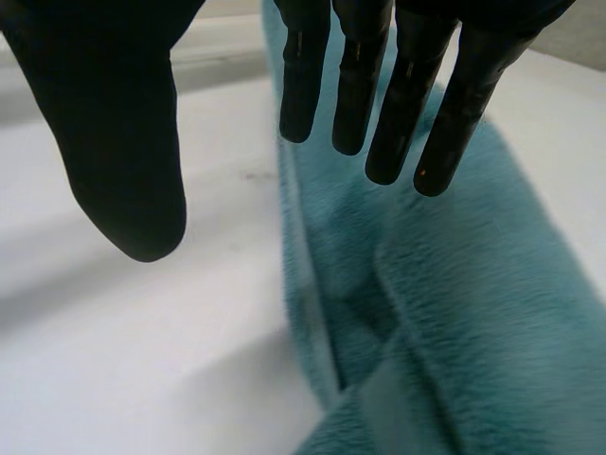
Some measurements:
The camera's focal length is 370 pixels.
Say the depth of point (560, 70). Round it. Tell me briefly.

The camera is 62cm from point (560, 70).

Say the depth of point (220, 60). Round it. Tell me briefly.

The camera is 51cm from point (220, 60).

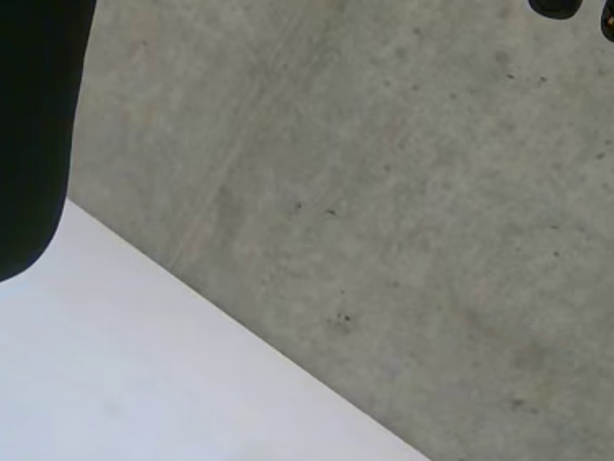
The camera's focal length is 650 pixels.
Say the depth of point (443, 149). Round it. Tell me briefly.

The camera is 67cm from point (443, 149).

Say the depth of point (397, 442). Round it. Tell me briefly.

The camera is 70cm from point (397, 442).

